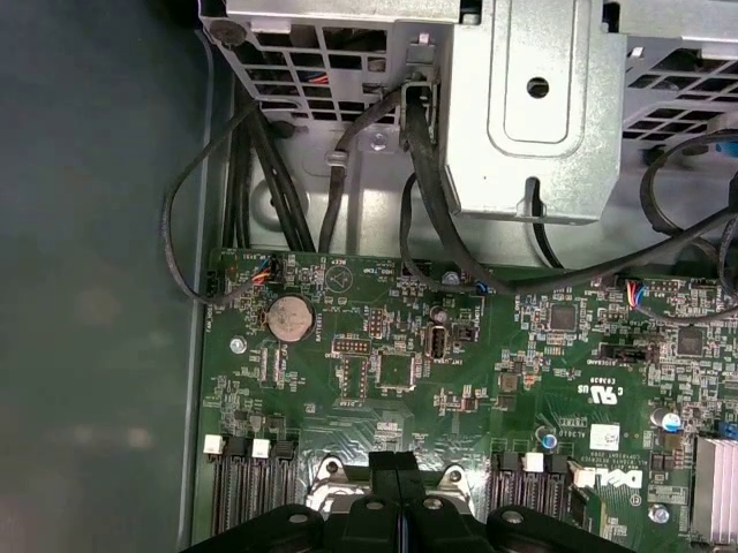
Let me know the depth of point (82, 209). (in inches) It's about 4.8 in away.
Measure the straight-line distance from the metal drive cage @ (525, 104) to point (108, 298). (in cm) About 13.3 cm, straight-line.
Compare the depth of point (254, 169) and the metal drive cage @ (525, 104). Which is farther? Point (254, 169) is more distant.
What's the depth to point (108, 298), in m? Approximately 0.137 m.
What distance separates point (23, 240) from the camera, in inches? Roughly 4.0 in.
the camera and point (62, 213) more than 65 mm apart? Yep.
